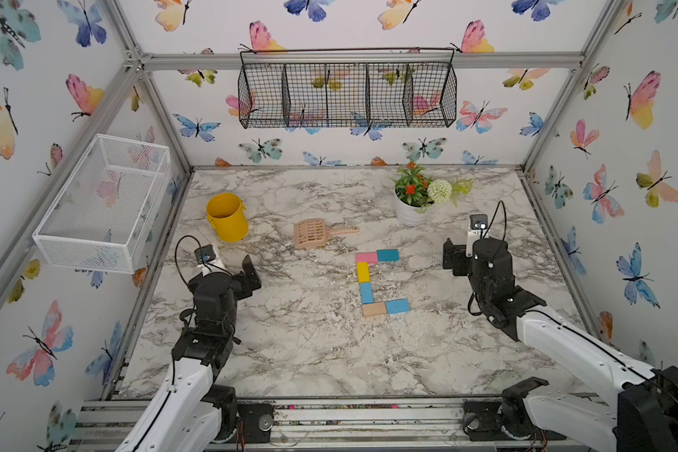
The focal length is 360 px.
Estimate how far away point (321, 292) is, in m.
0.949
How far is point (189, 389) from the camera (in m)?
0.531
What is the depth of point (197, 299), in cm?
60.6
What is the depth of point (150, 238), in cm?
107.8
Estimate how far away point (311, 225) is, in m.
1.062
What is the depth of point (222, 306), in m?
0.632
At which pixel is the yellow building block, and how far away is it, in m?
(363, 273), 0.972 m
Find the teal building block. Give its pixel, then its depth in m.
(383, 255), 1.010 m
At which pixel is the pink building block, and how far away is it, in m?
(369, 258), 1.006 m
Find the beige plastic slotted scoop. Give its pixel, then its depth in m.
(309, 233), 1.050 m
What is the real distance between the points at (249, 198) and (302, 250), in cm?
26.5
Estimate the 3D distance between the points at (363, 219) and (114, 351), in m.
0.737
